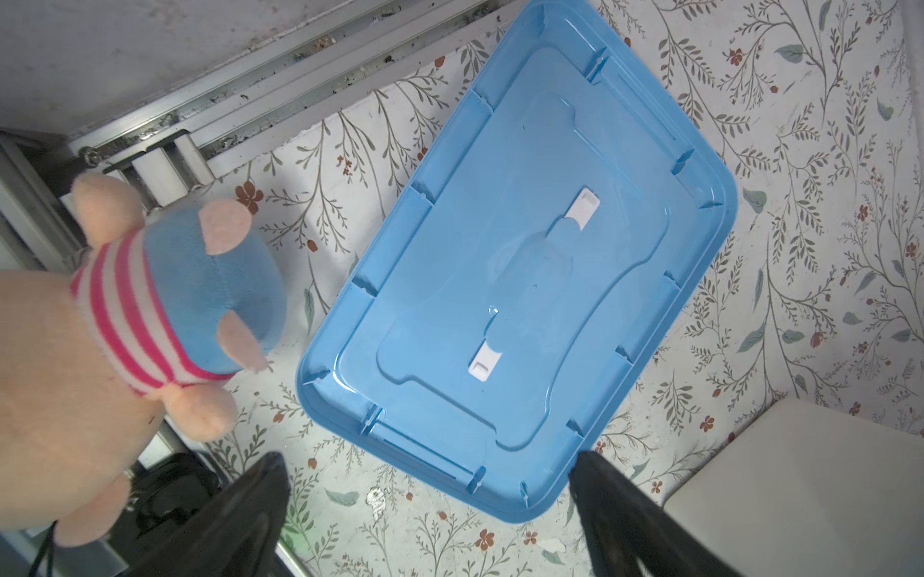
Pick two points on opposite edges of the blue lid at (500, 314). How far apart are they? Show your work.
Actual size ≈ 34.1 cm
Edge pixels: (402, 469), (653, 76)
Size in pixels = √((653 − 402)² + (469 − 76)²) = 466 px
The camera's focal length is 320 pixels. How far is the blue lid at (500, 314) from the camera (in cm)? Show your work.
Depth = focal length × actual size ÷ size in pixels = 320 × 34.1 ÷ 466 = 23.4 cm
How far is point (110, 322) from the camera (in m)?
0.14
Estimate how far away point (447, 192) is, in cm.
23.4
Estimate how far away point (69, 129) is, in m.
0.22
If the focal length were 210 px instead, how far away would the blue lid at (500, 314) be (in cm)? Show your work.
Depth = focal length × actual size ÷ size in pixels = 210 × 34.1 ÷ 466 = 15.4 cm
